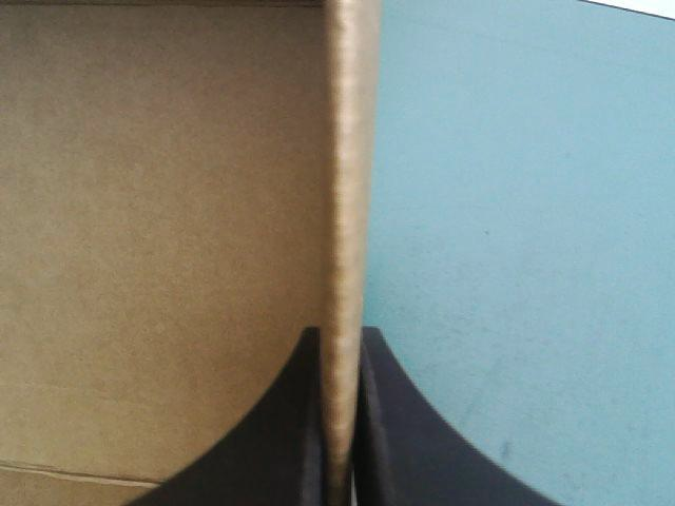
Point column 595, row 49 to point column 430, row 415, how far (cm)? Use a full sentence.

The direct distance between point column 595, row 49 and point column 430, row 415 works out to 42.2 centimeters.

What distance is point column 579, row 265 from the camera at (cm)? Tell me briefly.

Point column 579, row 265 sits 37.2 centimeters from the camera.

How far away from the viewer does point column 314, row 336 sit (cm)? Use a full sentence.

Seen from the camera, point column 314, row 336 lies at a depth of 11.3 centimeters.

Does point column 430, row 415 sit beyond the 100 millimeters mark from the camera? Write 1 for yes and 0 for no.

0

